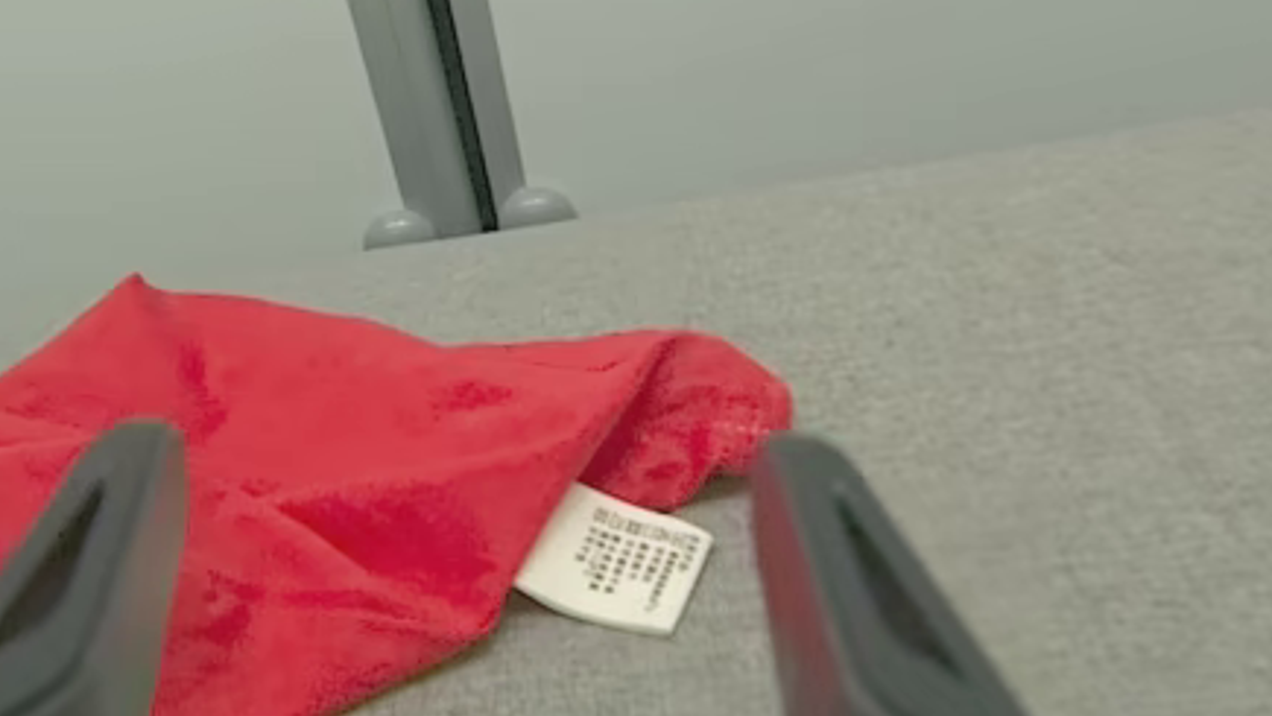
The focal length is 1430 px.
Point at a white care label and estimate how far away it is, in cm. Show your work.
Pixel: (612, 562)
Edge pixels: (540, 537), (689, 590)
Span in the image = √((689 − 540)² + (590 − 537)²) = 158 px
Actual span ≈ 2.8 cm
Depth = focal length × actual span / span in the image = 1430 × 2.8 / 158 = 25.3 cm
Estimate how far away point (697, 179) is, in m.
0.71
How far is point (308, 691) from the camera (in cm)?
24.4
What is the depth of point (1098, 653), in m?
0.23
